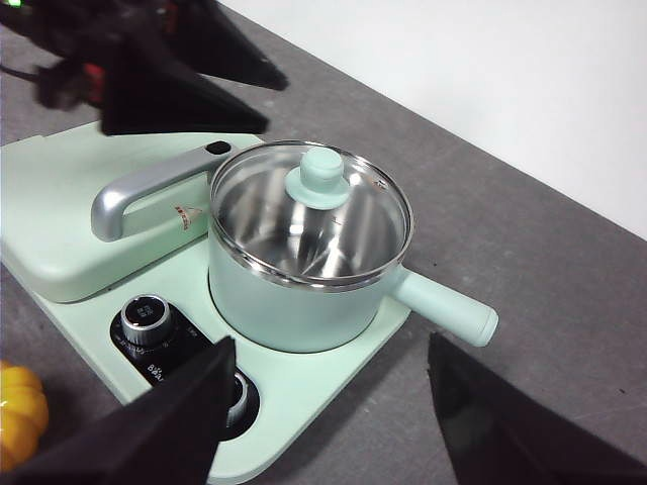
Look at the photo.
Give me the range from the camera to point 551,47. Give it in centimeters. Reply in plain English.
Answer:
Its depth is about 62.8cm.
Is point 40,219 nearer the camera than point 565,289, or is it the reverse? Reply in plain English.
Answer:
That would be point 40,219.
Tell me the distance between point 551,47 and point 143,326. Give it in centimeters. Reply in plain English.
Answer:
Roughly 62.3cm.
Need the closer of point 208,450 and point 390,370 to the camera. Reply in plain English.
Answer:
Pretty sure it's point 208,450.
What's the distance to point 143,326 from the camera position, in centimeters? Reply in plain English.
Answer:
Estimated at 32.5cm.
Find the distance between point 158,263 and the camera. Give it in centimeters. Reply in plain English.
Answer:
Somewhere near 39.1cm.
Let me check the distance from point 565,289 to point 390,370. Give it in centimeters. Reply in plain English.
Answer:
Estimated: 26.5cm.
